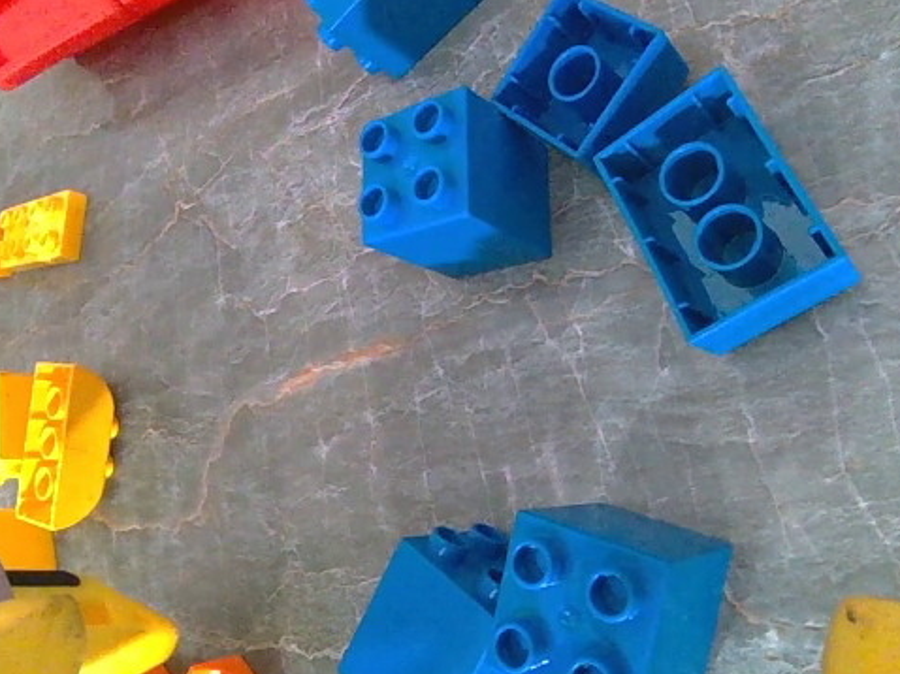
(1) To nudge the blue lego at column 744, row 256 with the gripper, which way should the gripper head, right or left, from the camera's view?
Solution: Right
(2) To put a marker next to the blue lego at column 744, row 256 on the side farthest from the blue brick at column 415, row 667, should it go on the left or right of the blue lego at column 744, row 256 in the photo?
Solution: Right
(3) Rotating the image by a full turn, which half holds the blue block at column 610, row 592, left or right?
Solution: Right
(4) Seen from behind a backlit sign showing this photo, does the blue brick at column 415, row 667 appear to the left or right of the blue block at column 610, row 592?
Solution: Right
(5) With image rows numbered from the top starting at zero, is the row number of the blue block at column 610, row 592 larger than that of the blue lego at column 744, row 256?
Solution: Yes
